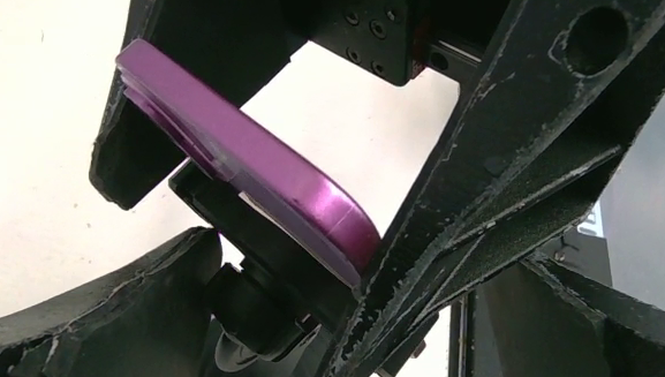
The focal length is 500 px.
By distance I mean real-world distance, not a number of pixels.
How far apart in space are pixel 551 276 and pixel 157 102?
0.09m

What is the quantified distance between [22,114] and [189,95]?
0.32m

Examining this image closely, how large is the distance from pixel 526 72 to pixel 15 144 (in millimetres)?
369

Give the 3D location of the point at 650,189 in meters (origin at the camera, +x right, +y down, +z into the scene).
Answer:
(0.317, 0.001, 0.480)

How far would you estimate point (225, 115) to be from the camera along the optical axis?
0.311 feet

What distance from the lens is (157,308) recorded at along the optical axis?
8.8 centimetres

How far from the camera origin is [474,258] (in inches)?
4.09

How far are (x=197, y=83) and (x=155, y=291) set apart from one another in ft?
0.13

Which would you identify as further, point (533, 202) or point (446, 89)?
point (446, 89)

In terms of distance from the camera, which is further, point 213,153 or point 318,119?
point 318,119

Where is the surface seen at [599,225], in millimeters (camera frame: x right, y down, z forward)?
(243, 34, 443)

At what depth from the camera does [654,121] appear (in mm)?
528

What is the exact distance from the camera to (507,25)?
2.88 inches

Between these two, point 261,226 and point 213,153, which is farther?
point 261,226

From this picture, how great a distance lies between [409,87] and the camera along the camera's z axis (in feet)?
1.51

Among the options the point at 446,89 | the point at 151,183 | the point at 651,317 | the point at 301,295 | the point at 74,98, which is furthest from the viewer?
the point at 446,89

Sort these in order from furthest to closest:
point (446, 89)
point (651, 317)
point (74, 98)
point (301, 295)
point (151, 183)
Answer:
point (446, 89) → point (74, 98) → point (151, 183) → point (301, 295) → point (651, 317)

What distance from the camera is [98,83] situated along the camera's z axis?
0.38 m

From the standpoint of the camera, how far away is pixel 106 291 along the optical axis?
0.09 m

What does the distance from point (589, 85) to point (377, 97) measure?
38.0 centimetres

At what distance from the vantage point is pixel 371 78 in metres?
0.45

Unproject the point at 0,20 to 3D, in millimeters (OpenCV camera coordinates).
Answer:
(-252, -128, 385)
